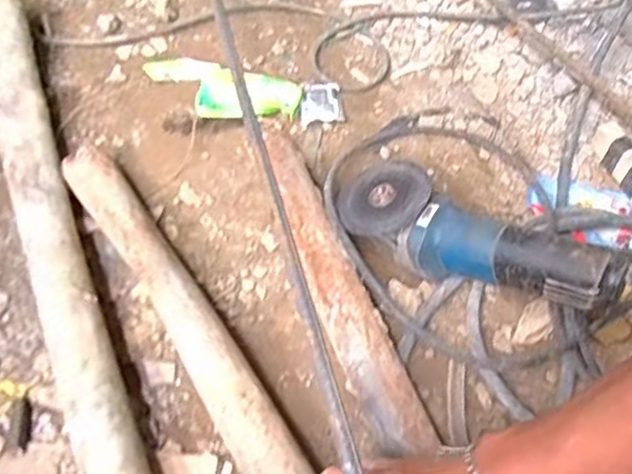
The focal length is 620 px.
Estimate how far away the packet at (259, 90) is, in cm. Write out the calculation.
Edge pixels: (148, 77), (344, 112)
True size ≈ 24.2 cm
Apparent size = √((344 − 148)² + (112 − 77)²) = 199 px
Depth = focal length × true size ÷ apparent size = 620 × 24.2 ÷ 199 = 75.4 cm
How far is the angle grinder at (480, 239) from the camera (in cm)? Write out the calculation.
Edge pixels: (340, 189), (608, 306)
True size ≈ 28.2 cm
Apparent size = √((608 − 340)² + (306 − 189)²) = 292 px
Depth = focal length × true size ÷ apparent size = 620 × 28.2 ÷ 292 = 59.9 cm
